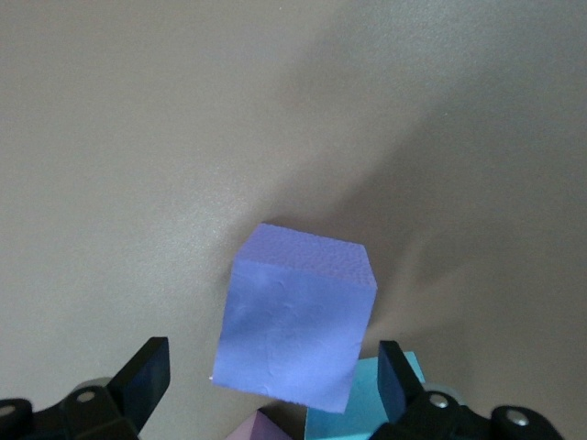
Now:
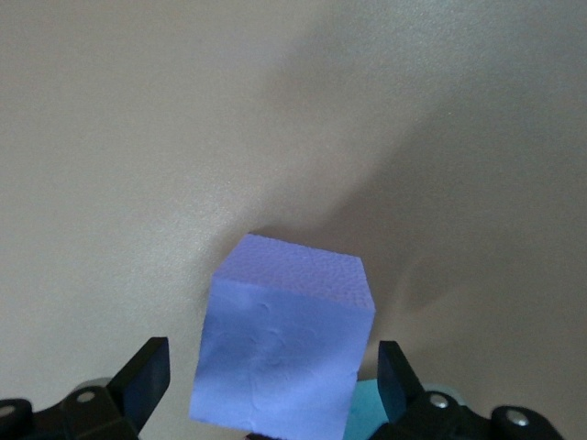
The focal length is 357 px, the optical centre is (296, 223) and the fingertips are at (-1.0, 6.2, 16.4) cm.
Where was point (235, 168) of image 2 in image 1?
[250, 163]
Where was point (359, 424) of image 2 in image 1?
[361, 395]
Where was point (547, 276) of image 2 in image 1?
[534, 263]
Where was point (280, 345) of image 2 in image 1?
[294, 318]
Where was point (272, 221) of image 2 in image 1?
[284, 211]
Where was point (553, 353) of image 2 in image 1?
[539, 334]
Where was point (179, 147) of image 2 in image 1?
[199, 143]
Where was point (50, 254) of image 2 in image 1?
[80, 241]
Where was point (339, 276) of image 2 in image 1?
[345, 260]
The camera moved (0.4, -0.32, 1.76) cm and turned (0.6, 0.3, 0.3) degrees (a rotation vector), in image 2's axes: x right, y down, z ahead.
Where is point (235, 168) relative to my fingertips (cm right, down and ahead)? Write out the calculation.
Match in image 1: (250, 163)
Lens distortion: small
With the camera's turn undone = (250, 163) rotated by (-0.6, -0.3, -0.3) degrees = (248, 167)
Shift in x = 248 − 235 = 13 px
Pixels from centre = 248 − 296 = -48 px
Depth = (focal length × move right − pixels from centre × move ahead) / shift = (357 × 0.4 − (-48) × 1.76) / 13 = (142.8 − (-84.48)) / 13 = 227.28 / 13 = 17.5 cm
Right of the camera = (x − centre x) × depth / focal length = (235 − 296) × 17.5 / 357 = -3.0 cm
Down from the camera = (y − centre y) × depth / focal length = (168 − 223) × 17.5 / 357 = -2.7 cm
From the fingertips = (right, down, depth) − fingertips = (-3.0, -2.7, 17.5) − (-1.0, 6.2, 16.4) = (-2.0, -8.9, 1.1) cm
Between the fingers? no
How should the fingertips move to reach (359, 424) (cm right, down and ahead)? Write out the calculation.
Match in image 1: (361, 395)
Lens distortion: small
With the camera's turn undone = (361, 395) rotated by (-0.6, -0.3, -0.3) degrees = (360, 399)
Shift in y = 399 − 424 = -25 px
Pixels from centre = 399 − 223 = 176 px
Depth = (focal length × move down − pixels from centre × move ahead) / shift = (357 × (-0.32) − 176 × 1.76) / (-25) = (-114.24 − 309.76) / (-25) = -424 / (-25) = 17.0 cm
Right of the camera = (x − centre x) × depth / focal length = (359 − 296) × 17.0 / 357 = 3.0 cm
Down from the camera = (y − centre y) × depth / focal length = (424 − 223) × 17.0 / 357 = 9.6 cm
From the fingertips = (right, down, depth) − fingertips = (3.0, 9.6, 17.0) − (-1.0, 6.2, 16.4) = (4.0, 3.4, 0.6) cm
Between the fingers? no
